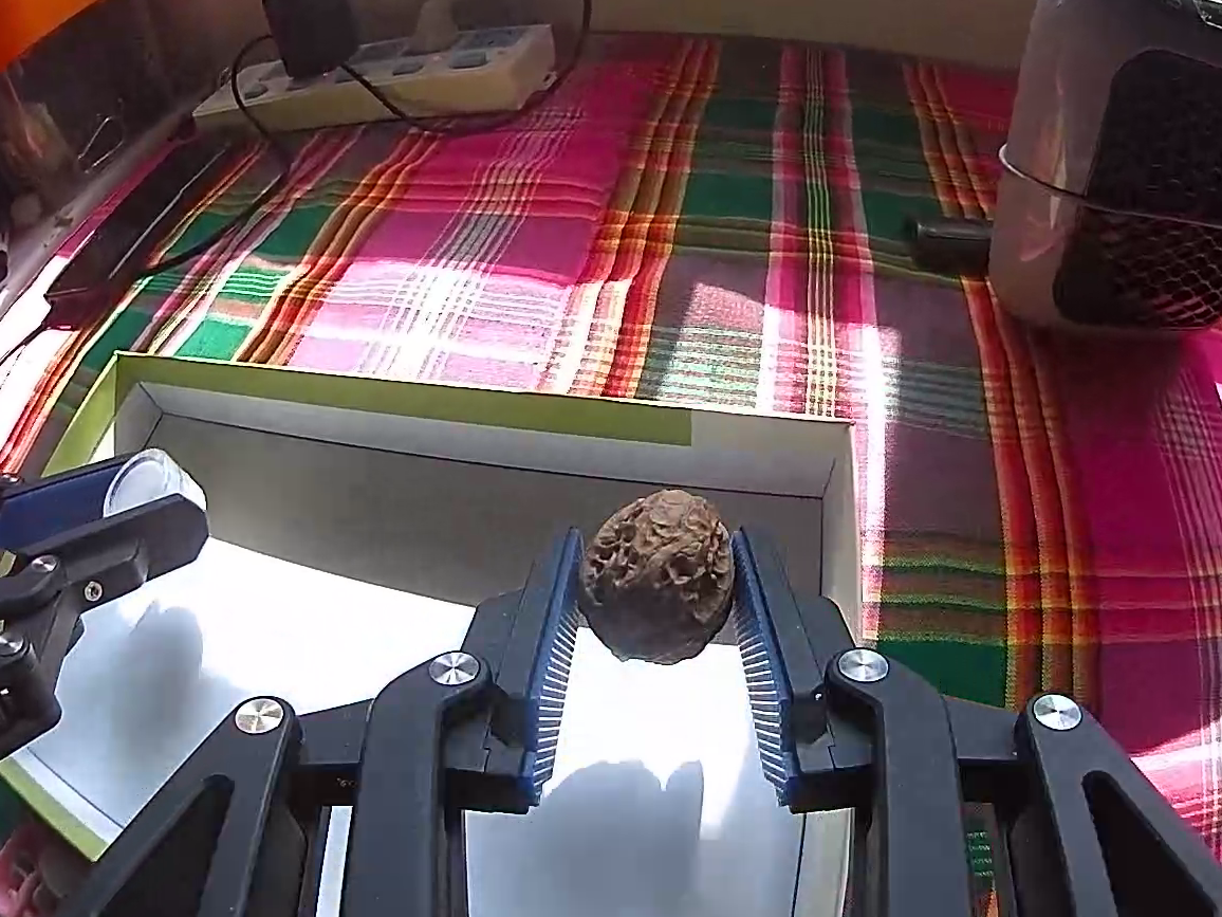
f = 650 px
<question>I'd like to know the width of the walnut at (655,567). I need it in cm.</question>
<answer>around 2.5cm</answer>
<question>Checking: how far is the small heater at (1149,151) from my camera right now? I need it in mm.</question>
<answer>around 138mm</answer>
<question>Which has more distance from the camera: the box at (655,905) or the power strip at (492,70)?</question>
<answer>the power strip</answer>
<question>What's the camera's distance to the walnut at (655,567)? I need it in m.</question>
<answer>around 0.101m</answer>
